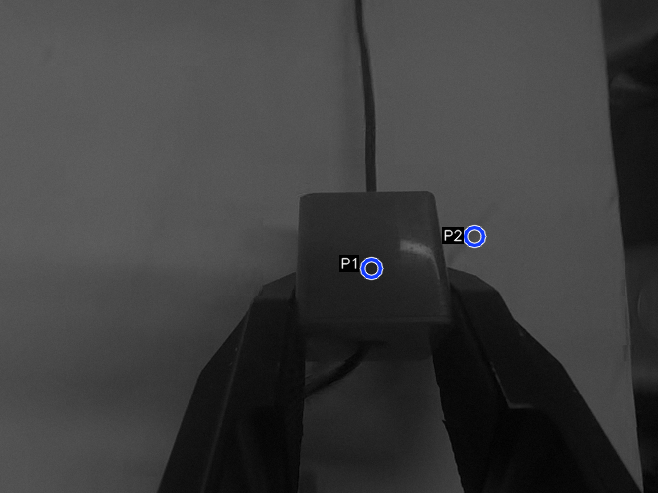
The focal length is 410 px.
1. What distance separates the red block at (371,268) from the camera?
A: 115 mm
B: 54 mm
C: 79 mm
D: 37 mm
C
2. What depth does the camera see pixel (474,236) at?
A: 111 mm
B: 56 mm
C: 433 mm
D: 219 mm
A
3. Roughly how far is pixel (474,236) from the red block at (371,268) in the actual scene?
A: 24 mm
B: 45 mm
B
